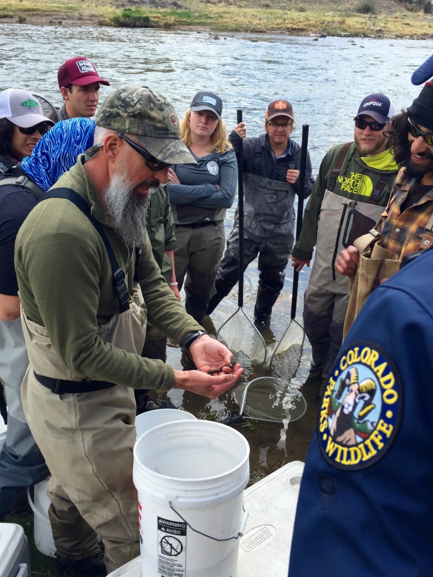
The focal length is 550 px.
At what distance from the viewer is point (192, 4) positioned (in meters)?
52.0

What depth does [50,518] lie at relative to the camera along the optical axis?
2.50m

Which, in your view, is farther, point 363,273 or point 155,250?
point 155,250

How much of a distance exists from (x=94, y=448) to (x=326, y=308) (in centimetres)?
272

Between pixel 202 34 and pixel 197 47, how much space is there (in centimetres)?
802

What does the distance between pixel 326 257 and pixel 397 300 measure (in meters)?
3.49

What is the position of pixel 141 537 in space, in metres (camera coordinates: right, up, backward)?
(-0.26, -0.86, -1.92)

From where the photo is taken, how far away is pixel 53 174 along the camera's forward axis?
8.15 feet

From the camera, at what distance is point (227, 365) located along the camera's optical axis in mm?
2487

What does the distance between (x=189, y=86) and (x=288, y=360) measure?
46.2 feet

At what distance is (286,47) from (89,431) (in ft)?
105

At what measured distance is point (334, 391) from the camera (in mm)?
981

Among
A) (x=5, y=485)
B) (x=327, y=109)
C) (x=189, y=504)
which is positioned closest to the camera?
(x=189, y=504)

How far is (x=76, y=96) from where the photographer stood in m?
4.19

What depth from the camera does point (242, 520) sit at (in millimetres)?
1940

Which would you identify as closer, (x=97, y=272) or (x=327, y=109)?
(x=97, y=272)

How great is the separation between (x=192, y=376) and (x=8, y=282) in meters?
0.89

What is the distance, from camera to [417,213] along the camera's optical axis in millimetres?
2782

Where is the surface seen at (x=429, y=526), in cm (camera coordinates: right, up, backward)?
(32, -36, -84)

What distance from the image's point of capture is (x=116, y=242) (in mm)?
2187

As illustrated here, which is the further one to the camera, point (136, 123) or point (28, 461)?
point (28, 461)

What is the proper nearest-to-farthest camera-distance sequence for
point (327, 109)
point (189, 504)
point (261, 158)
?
1. point (189, 504)
2. point (261, 158)
3. point (327, 109)

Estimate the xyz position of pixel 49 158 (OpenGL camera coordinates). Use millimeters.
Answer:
(-755, 590, -2469)
